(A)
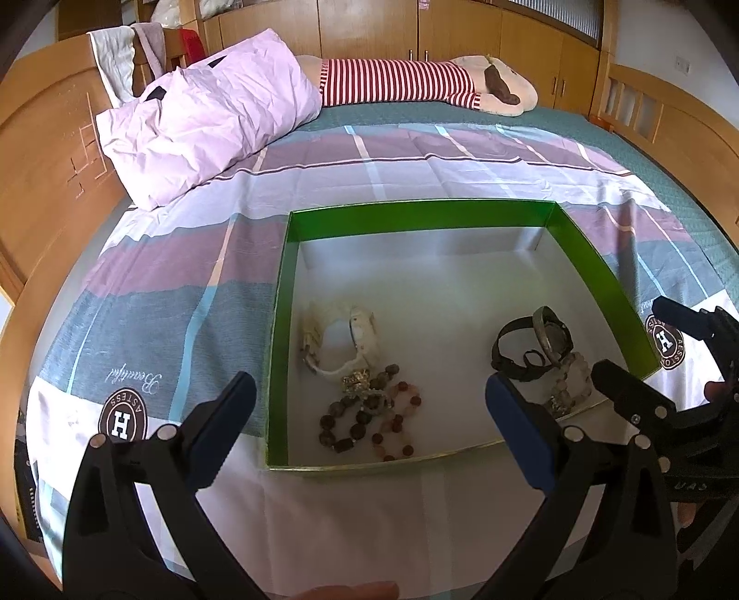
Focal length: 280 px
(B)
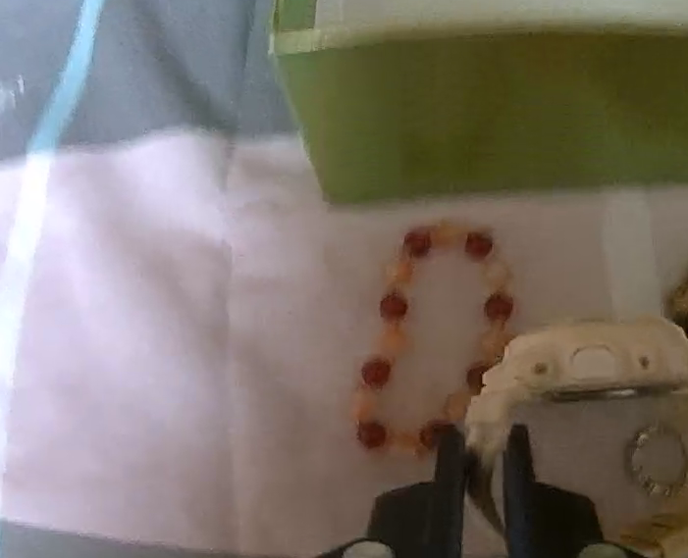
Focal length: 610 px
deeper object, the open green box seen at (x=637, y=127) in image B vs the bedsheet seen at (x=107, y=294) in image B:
The bedsheet
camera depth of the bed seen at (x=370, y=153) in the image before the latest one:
48.5cm
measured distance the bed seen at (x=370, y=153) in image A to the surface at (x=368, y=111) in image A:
35.0cm
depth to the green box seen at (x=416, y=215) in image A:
25.3cm
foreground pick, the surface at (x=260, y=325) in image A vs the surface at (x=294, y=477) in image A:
The surface at (x=294, y=477) in image A
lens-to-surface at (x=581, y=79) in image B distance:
12.5cm
